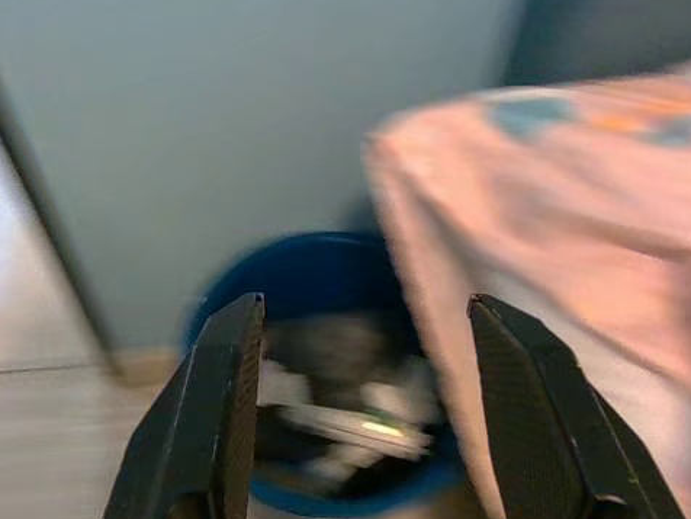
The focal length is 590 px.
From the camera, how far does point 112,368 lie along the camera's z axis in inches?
32.49

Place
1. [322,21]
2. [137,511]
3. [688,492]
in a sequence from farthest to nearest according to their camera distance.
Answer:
[322,21] > [688,492] > [137,511]

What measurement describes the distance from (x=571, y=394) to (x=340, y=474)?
627 millimetres

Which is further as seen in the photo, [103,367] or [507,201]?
[103,367]

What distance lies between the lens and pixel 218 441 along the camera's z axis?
0.236 ft

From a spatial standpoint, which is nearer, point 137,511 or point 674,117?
point 137,511

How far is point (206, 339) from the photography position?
9.1 cm

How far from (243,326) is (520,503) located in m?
0.049

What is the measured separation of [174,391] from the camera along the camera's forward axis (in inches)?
3.15

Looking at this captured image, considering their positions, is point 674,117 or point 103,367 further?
point 103,367

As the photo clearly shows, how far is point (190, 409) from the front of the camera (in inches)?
2.96

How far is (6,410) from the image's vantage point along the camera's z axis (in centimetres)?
82.2

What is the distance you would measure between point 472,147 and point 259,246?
0.347 meters

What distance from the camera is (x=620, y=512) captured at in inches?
2.71

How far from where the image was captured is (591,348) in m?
0.333

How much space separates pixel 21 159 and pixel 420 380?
18.99 inches

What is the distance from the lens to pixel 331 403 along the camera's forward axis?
0.673 metres

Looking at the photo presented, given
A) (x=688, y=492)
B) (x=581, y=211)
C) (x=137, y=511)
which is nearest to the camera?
(x=137, y=511)

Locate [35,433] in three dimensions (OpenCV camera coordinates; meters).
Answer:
(-0.432, 0.243, 0.807)

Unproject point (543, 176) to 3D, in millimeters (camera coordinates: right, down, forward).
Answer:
(119, -50, 363)

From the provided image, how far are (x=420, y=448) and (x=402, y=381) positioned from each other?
78mm

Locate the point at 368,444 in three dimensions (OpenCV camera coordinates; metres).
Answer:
(0.024, 0.201, 0.654)

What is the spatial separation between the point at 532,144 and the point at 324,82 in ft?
0.728
